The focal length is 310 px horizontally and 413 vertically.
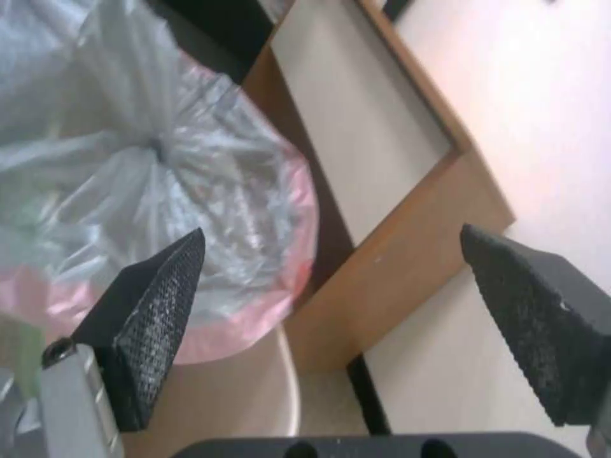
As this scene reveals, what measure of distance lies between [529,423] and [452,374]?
0.13 metres

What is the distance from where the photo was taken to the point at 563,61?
1.789 feet

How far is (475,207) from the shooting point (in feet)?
1.46

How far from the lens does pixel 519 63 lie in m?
0.59

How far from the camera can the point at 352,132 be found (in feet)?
1.42

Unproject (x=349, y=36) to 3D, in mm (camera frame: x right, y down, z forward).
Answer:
(65, -214, 457)

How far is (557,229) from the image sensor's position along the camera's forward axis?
0.53 metres

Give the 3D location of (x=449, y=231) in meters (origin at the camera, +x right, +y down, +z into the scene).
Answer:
(0.213, 0.003, 0.459)

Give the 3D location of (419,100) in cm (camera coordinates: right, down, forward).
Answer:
(13.8, -11.7, 37.5)

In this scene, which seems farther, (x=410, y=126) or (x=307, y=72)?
(x=307, y=72)

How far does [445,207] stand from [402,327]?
1.143 ft

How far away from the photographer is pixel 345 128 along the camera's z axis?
0.44 meters

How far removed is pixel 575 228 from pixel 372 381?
454 millimetres

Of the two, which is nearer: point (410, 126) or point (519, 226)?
point (410, 126)

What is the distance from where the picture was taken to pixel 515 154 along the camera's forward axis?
0.58 m

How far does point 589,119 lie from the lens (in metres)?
0.51

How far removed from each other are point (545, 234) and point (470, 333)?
0.19 meters

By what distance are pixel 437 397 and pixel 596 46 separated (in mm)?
550

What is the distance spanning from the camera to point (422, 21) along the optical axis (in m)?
0.73

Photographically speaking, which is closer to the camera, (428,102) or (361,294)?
(428,102)

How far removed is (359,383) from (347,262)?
41.6 centimetres
